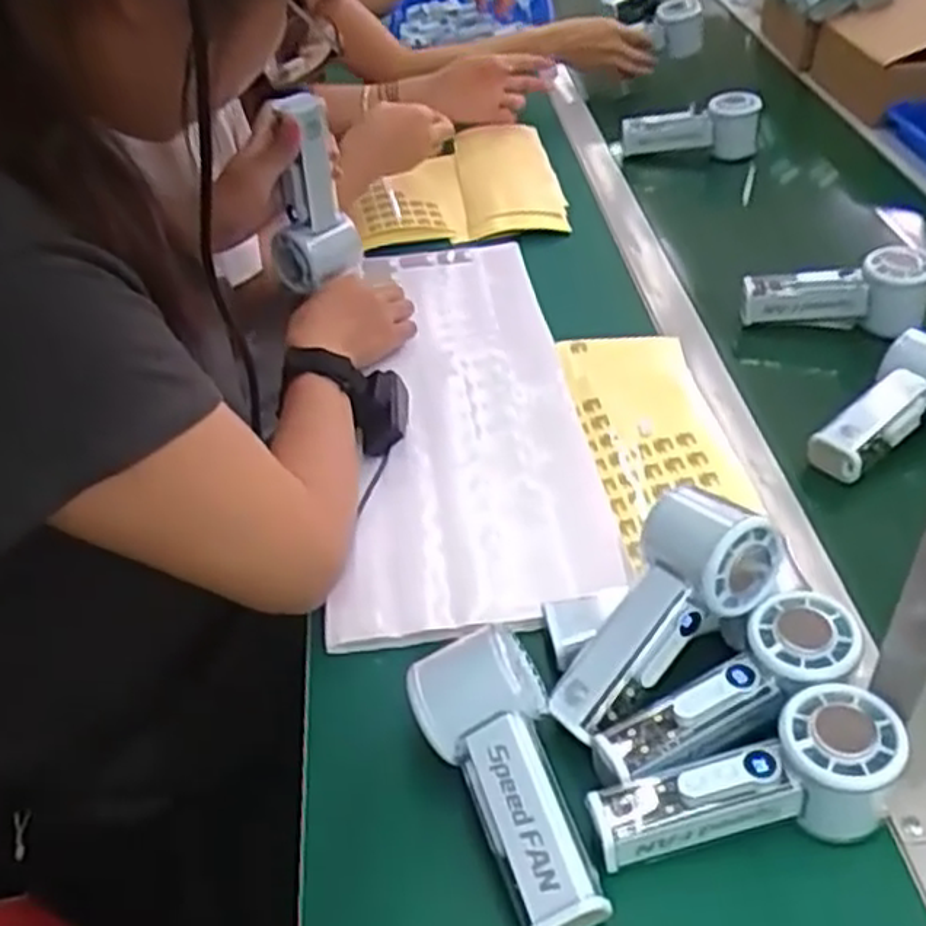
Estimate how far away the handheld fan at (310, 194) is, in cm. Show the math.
Edge pixels: (274, 100), (324, 284)
True size ≈ 15.5 cm
Apparent size = √((324 - 274)² + (284 - 100)²) = 191 px
Focal length ≈ 970 px
Depth = focal length · true size / apparent size = 970 · 15.5 / 191 = 78.7 cm
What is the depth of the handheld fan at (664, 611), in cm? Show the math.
Edge pixels: (719, 497), (584, 745)
True size ≈ 15.5 cm
Apparent size = √((719 - 584)² + (745 - 497)²) = 282 px
Depth = focal length · true size / apparent size = 970 · 15.5 / 282 = 53.3 cm
